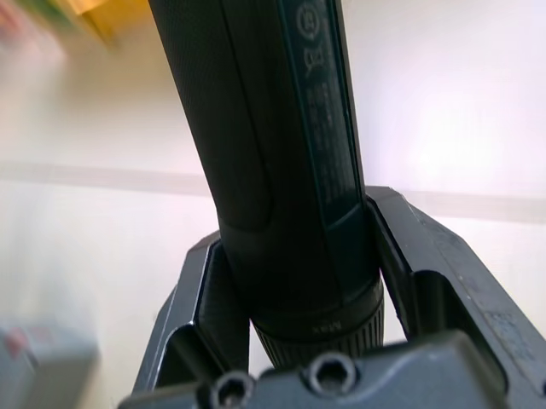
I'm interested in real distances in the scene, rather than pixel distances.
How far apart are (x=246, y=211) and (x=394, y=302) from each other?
0.113ft

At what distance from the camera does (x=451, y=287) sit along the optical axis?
5.6 centimetres

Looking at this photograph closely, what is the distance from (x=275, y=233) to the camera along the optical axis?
0.208 feet

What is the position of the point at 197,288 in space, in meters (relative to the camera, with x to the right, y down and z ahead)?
(-0.015, 0.017, 0.066)

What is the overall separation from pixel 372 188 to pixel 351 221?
1.7 cm

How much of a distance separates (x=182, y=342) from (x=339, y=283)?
0.109 feet

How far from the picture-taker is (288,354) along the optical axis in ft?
0.26

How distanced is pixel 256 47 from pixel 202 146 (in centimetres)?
2.0

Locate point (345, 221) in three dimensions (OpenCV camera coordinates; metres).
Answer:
(0.015, 0.004, 0.066)

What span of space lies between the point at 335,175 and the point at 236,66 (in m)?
0.03

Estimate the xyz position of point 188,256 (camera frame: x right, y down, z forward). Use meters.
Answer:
(-0.019, 0.012, 0.076)

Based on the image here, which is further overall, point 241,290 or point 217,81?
point 241,290

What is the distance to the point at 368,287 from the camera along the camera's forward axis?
0.244 ft

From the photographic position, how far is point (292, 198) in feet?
0.20

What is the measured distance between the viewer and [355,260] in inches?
2.75

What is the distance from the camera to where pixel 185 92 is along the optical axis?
0.06 metres

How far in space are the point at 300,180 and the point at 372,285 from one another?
1.30 inches

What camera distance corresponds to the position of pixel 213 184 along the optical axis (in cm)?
6.6

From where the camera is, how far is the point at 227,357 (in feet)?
0.21
